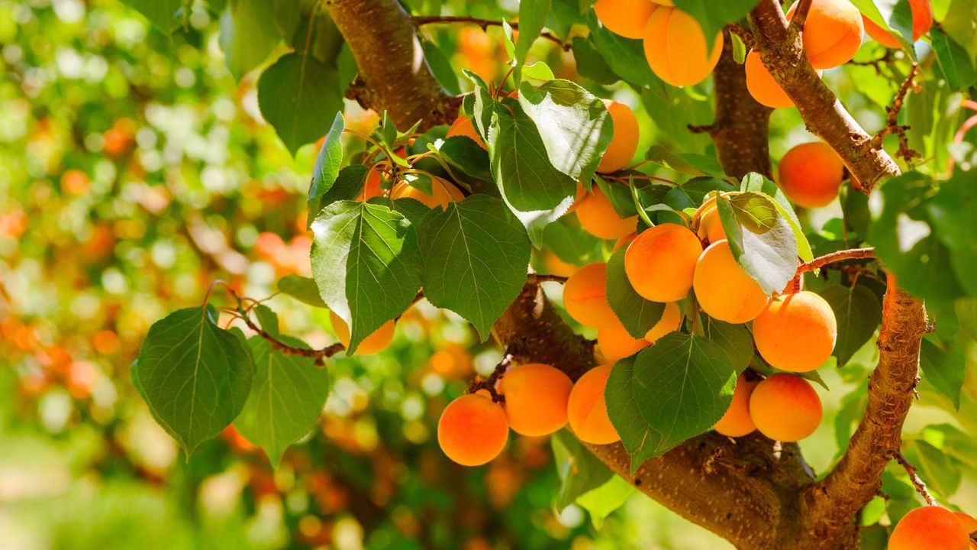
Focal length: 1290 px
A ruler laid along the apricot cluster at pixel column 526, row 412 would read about 0.101 m.
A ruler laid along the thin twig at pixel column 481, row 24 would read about 0.115 m.
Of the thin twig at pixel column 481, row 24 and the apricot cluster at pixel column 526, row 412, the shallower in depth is the apricot cluster.
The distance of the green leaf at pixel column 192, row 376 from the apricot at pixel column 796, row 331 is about 0.341 m.
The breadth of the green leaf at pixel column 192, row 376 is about 0.069 m.
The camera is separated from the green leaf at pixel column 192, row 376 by 0.744 m.
